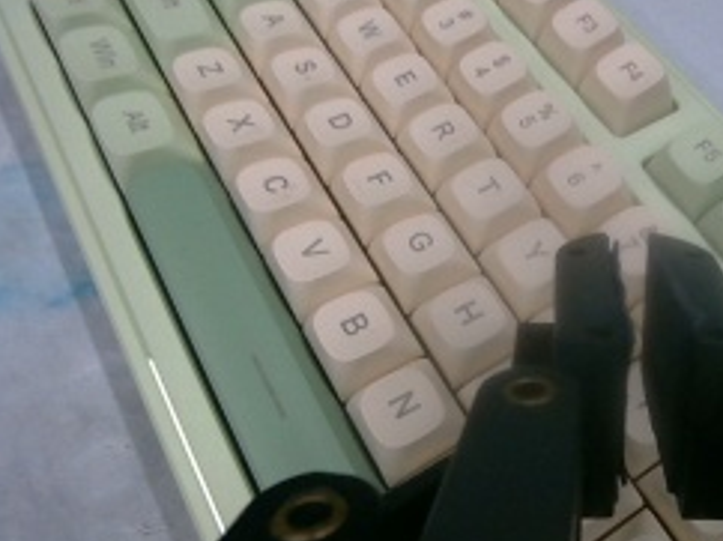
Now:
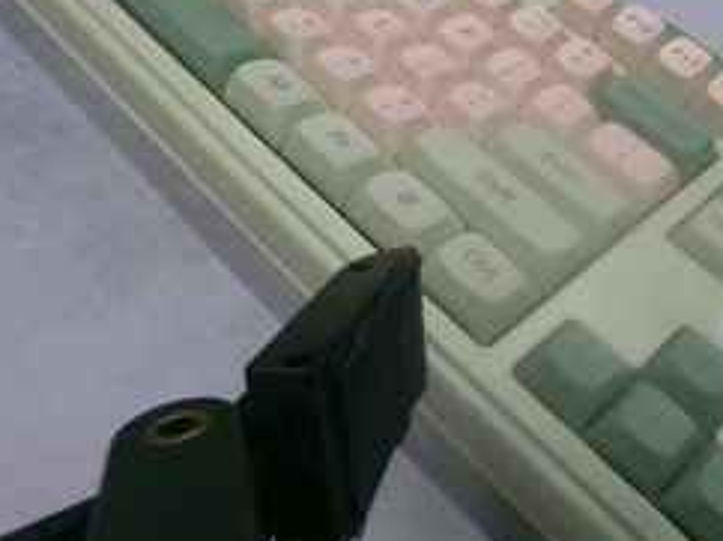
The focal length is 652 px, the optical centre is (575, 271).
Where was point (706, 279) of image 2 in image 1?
out of view
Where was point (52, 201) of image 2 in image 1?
out of view
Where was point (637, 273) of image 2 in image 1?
out of view
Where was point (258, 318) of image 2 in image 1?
out of view
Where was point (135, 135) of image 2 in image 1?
out of view
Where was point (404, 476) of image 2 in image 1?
out of view
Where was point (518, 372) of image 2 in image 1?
out of view
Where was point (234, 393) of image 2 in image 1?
out of view
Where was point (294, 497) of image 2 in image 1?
on the gripper
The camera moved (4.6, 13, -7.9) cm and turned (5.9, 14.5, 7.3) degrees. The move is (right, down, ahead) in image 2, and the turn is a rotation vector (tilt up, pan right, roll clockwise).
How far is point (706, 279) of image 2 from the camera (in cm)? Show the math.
In image 1: out of view, so can't triangulate
Estimated depth ≈ 16.0 cm
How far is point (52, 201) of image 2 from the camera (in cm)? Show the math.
In image 1: out of view, so can't triangulate
Estimated depth ≈ 15.2 cm
